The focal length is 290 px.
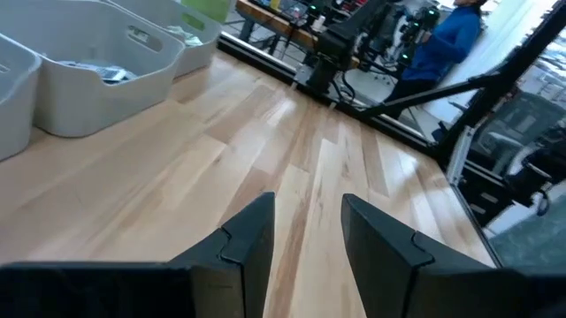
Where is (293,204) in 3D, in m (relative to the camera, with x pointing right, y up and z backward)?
(0.010, -0.053, -0.354)

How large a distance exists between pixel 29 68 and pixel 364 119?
651mm

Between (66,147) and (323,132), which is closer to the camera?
(66,147)

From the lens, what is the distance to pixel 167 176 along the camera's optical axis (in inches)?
11.91

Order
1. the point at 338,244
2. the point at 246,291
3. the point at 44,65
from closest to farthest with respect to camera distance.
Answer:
1. the point at 246,291
2. the point at 44,65
3. the point at 338,244

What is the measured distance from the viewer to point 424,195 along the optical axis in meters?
0.536

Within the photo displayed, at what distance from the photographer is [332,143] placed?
1.801ft

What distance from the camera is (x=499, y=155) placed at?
760 millimetres

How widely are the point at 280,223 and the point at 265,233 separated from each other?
24.1 cm

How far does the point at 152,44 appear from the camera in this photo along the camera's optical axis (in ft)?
1.341

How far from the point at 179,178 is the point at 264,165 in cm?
12.3

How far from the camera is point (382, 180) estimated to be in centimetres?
51.2

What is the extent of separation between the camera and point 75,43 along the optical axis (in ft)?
1.253

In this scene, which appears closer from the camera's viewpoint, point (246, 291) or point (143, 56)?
point (246, 291)

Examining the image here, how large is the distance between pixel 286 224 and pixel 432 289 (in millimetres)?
272

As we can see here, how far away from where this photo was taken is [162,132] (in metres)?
0.358

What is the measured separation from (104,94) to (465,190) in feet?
2.725

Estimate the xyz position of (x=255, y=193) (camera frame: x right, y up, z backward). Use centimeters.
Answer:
(-3.5, -3.9, -34.0)

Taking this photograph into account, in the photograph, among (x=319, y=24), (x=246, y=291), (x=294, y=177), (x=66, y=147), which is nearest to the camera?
(x=246, y=291)

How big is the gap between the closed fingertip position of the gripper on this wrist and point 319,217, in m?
0.252

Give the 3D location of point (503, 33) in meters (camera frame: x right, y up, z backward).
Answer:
(2.287, 1.342, -2.961)

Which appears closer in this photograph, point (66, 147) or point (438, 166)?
point (66, 147)

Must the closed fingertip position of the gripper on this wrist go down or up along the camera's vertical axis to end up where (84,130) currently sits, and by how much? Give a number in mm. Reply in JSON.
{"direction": "up", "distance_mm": 51}

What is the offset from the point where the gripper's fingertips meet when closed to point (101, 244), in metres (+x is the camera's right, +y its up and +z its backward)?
(-0.151, -0.045, -0.108)

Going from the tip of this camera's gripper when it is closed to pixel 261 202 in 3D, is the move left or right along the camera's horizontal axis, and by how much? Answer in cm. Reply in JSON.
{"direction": "left", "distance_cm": 1.8}

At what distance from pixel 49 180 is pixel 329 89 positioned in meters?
0.624

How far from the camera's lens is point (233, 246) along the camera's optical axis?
65 mm
